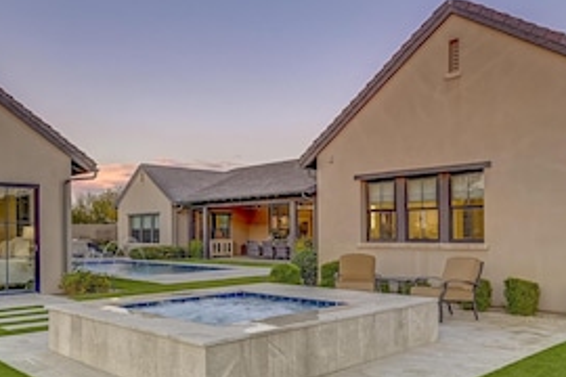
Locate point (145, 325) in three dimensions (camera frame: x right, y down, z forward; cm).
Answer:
(-156, 159, 598)

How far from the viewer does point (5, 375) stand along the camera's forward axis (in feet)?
20.5

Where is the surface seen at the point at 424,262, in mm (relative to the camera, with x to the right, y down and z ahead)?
(3398, 1832, 12619)

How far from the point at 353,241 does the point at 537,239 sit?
187 inches

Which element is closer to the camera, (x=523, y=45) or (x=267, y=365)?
(x=267, y=365)

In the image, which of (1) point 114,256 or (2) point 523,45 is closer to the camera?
(2) point 523,45

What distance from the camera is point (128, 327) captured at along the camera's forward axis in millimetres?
6035

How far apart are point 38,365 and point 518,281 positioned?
8781 mm

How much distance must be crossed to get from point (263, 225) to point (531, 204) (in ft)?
70.5

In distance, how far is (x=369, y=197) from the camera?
14.1 metres

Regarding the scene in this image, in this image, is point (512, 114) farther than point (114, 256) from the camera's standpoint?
No

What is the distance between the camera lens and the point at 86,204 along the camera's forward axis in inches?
1903

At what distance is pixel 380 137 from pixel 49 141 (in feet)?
29.3

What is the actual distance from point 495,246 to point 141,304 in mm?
7534

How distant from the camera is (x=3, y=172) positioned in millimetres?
13911

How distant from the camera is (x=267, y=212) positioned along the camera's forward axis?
31.0m

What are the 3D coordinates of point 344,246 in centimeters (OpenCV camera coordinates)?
(169, 163, 1436)

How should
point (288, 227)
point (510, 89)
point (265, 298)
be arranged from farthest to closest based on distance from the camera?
point (288, 227)
point (510, 89)
point (265, 298)

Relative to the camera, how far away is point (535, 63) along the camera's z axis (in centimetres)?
1109

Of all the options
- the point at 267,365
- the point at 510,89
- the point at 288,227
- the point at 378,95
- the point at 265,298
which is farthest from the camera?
the point at 288,227

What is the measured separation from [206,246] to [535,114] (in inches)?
833

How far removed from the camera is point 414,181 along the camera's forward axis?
13166 millimetres

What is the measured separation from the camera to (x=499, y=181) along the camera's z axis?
11.4 m
